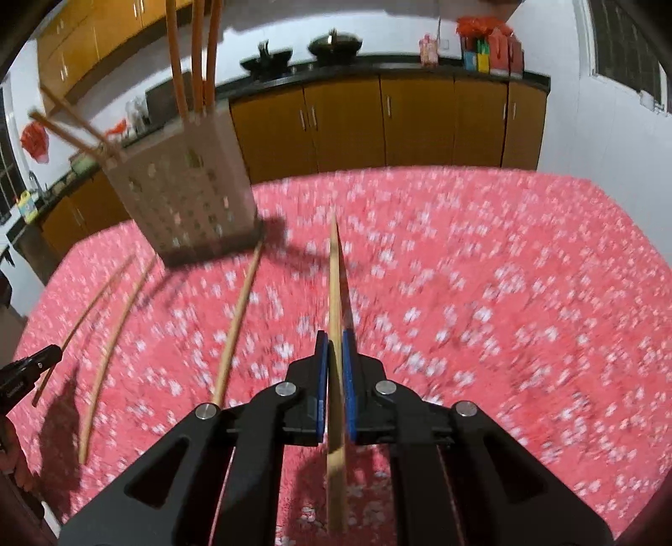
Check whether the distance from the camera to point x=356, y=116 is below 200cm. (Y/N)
Y.
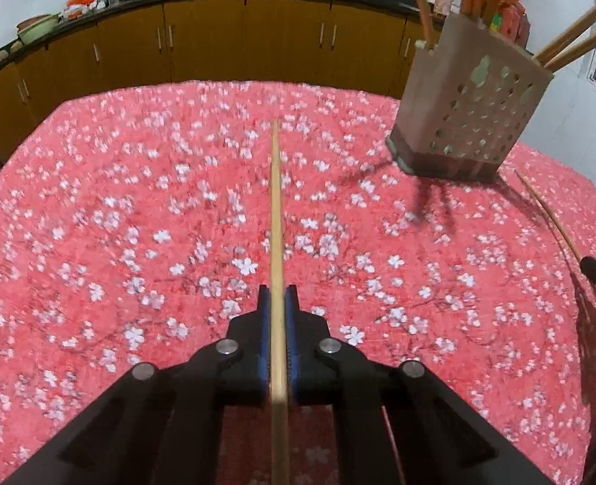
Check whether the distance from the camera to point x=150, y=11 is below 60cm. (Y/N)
N.
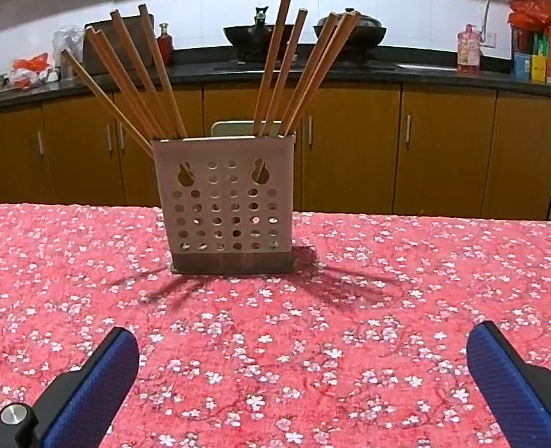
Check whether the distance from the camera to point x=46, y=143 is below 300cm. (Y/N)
Y.
